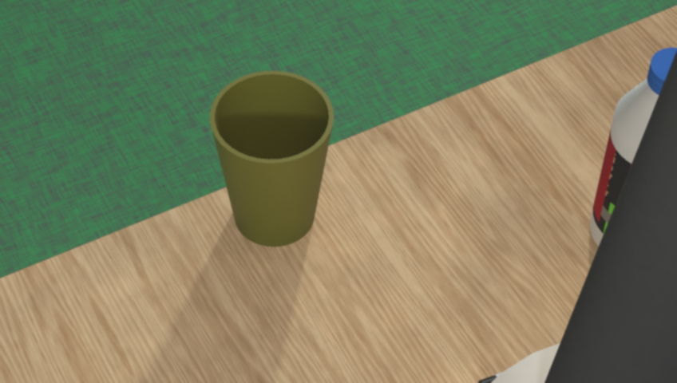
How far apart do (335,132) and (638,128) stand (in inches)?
50.20

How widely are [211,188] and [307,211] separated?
1.14 metres

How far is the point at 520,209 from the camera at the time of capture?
1050 millimetres

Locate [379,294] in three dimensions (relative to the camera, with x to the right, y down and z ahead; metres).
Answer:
(0.026, 0.066, 1.004)

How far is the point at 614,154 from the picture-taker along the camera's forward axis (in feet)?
3.17

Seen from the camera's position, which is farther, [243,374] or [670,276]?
[243,374]

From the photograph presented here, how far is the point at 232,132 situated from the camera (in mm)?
1005

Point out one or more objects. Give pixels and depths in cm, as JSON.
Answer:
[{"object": "cup", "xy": [272, 132], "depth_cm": 102.3}]

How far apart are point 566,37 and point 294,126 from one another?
137.0 cm

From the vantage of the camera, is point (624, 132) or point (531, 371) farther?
point (624, 132)

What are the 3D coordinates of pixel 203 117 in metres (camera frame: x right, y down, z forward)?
(-0.190, -0.104, 2.213)

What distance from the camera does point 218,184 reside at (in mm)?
2137

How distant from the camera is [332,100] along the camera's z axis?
88.08 inches

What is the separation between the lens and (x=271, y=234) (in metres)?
1.01

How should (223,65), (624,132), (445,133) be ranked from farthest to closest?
(223,65) → (445,133) → (624,132)

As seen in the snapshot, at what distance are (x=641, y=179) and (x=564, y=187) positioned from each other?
0.41 meters

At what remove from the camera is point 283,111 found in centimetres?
101.0

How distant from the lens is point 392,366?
0.97m
